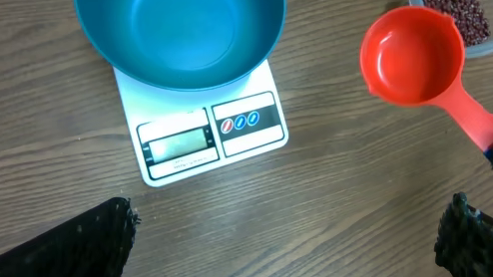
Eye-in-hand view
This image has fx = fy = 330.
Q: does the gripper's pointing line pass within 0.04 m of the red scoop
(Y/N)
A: N.
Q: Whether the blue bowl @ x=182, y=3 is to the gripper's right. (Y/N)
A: N.
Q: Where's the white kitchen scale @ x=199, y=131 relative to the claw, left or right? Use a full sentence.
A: In this image, the white kitchen scale sits on the gripper's left.
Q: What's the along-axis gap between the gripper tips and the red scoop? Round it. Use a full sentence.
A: Ignoring sideways offset, the red scoop is ahead of the fingertips along the approach axis by 0.15 m.
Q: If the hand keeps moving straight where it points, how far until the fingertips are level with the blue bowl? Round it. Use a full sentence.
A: Depth-wise, along the approach, the blue bowl lies in front of the fingers by 0.27 m.
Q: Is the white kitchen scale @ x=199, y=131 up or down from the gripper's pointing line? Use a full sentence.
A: In the gripper's own frame, pointing straight at the white kitchen scale @ x=199, y=131 requires the gripper to move down.
